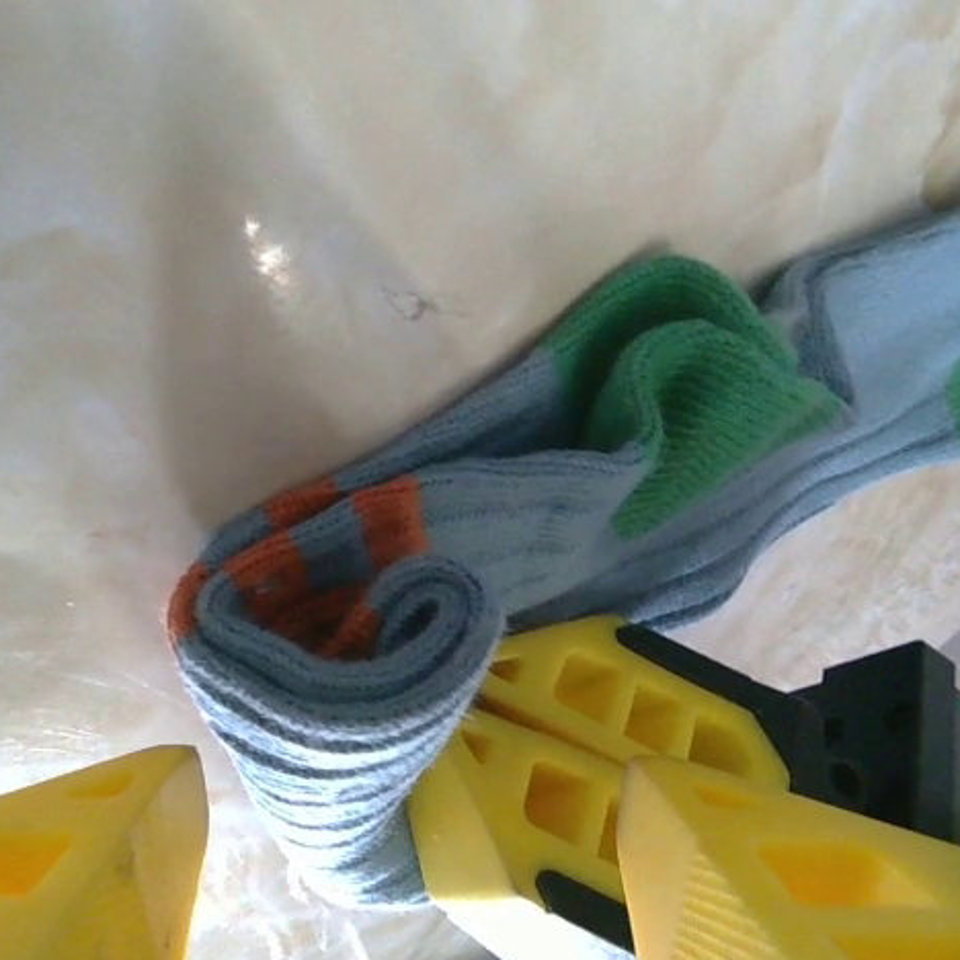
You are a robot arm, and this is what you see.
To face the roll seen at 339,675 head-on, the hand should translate 0.3 inches to the left and 0.5 inches up.
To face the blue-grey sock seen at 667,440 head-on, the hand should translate 1.5 inches to the right and 1.0 inches up.
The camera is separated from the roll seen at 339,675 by 3.7 inches.
